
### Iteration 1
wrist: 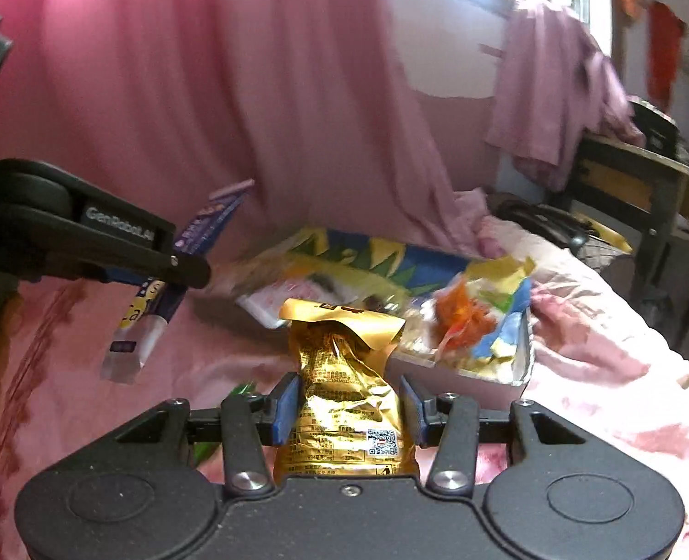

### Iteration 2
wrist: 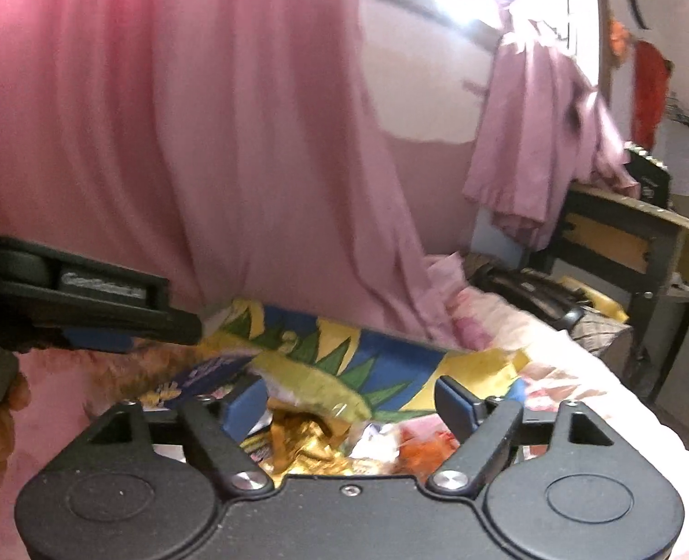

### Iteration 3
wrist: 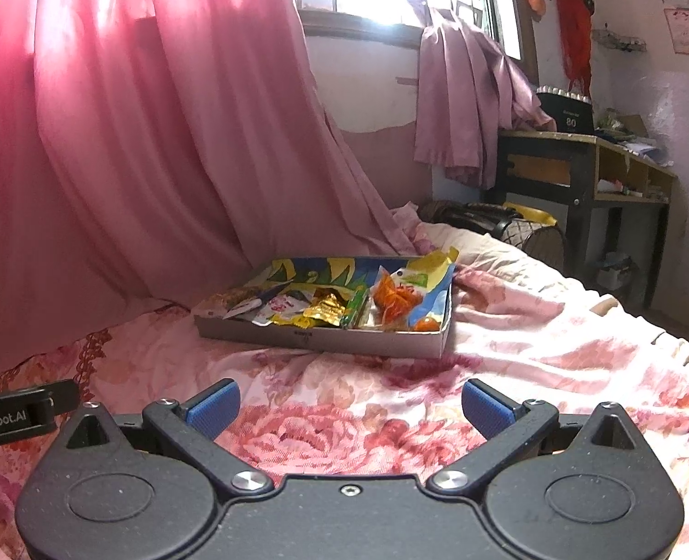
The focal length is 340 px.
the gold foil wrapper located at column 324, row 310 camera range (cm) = 43.8
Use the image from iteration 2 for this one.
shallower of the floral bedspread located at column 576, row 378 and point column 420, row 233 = floral bedspread located at column 576, row 378
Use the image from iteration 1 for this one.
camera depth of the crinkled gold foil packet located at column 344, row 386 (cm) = 12.5
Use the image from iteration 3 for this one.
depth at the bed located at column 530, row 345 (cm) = 39.3
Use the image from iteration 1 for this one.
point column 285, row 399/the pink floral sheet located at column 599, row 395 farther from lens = pink floral sheet located at column 599, row 395
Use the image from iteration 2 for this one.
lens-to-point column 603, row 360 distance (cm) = 35.4
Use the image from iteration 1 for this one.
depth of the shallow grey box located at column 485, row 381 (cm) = 24.4
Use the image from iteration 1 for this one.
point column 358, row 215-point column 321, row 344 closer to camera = point column 321, row 344
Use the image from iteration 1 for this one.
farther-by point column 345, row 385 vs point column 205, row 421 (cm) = 4.4
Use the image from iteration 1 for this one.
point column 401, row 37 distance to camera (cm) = 53.9
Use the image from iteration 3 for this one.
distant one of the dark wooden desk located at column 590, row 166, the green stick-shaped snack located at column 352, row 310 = dark wooden desk
